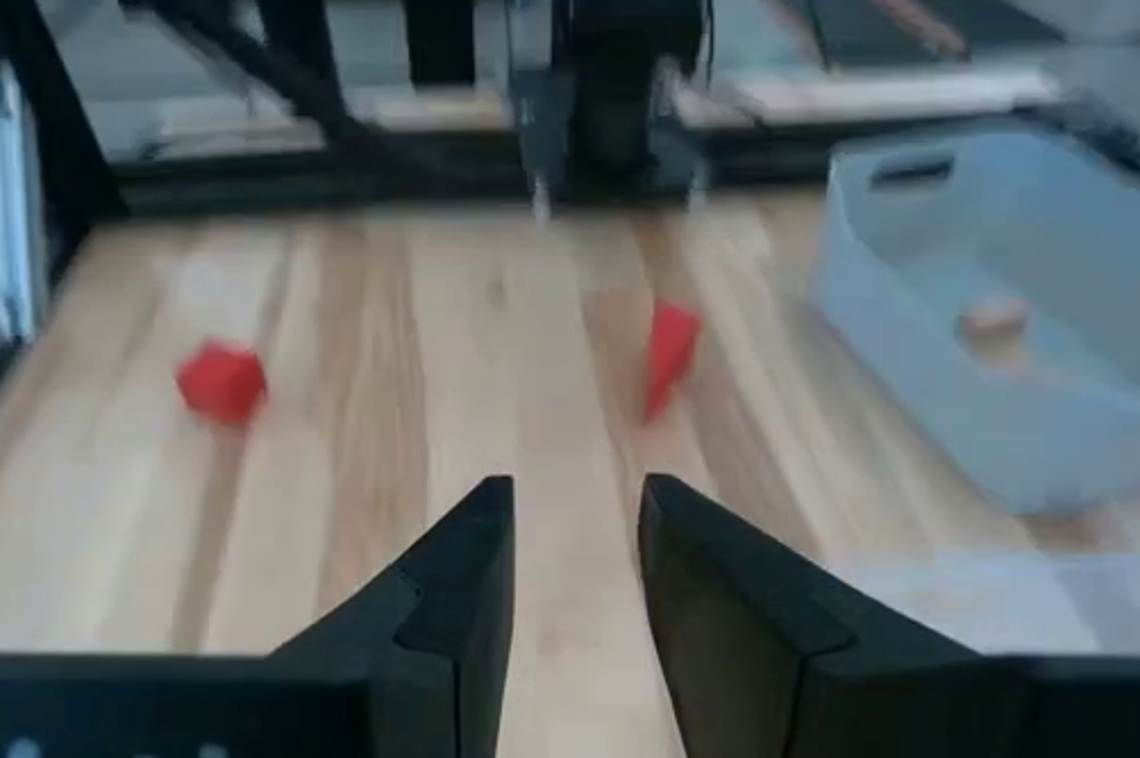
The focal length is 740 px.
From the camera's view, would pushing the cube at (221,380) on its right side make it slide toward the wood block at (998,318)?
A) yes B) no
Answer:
B
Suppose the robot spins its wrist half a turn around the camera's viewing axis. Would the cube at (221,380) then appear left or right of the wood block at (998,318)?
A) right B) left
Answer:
A
